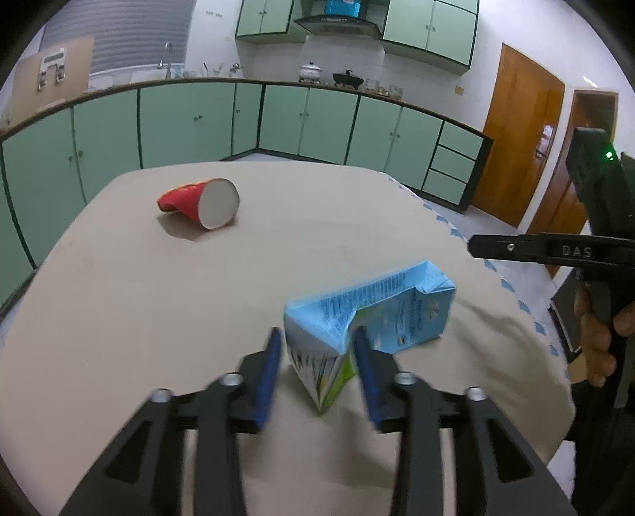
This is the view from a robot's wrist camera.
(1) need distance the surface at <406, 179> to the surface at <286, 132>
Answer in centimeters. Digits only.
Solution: 118.1
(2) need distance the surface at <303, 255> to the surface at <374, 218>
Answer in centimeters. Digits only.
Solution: 12.9
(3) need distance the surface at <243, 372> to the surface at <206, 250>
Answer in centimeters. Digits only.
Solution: 15.3
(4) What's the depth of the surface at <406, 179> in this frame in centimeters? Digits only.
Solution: 190.9
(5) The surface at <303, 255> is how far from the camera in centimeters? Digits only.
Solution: 22.1
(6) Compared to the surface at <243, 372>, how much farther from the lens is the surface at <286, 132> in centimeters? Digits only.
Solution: 193.8
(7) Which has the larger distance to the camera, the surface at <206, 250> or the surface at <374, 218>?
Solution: surface at <374, 218>
